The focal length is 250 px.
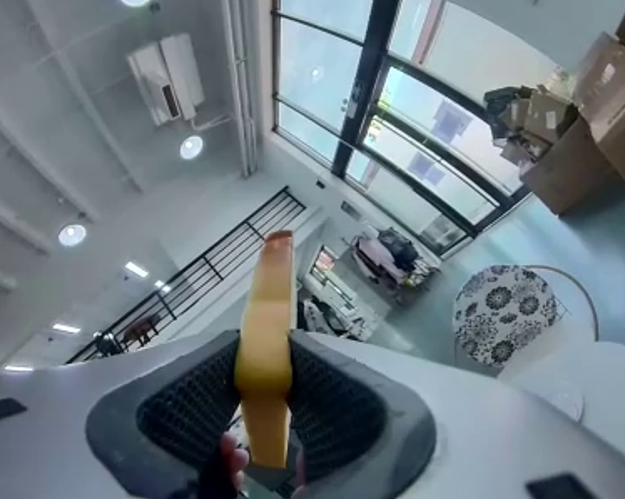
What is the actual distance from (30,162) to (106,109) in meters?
1.754

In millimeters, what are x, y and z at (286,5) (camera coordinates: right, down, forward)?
(-216, -3610, 2735)

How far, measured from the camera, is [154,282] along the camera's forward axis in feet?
19.135

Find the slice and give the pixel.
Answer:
(264,316)

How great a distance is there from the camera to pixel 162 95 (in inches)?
110.61

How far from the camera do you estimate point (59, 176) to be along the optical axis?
3211 millimetres

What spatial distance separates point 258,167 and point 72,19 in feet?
16.680

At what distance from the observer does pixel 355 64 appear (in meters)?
2.995

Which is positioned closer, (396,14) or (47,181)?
(396,14)

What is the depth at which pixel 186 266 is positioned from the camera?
196.44 inches

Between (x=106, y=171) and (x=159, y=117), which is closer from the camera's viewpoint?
(x=159, y=117)

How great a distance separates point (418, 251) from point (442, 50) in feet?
9.815

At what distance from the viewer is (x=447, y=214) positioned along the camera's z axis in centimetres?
379.0

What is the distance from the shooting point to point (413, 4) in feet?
6.432

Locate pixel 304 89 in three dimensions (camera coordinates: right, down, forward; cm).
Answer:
(-4.3, -280.1, 391.2)

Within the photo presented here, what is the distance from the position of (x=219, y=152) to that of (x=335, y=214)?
11.025 feet

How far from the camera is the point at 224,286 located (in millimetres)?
4861

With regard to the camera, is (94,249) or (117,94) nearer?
(117,94)
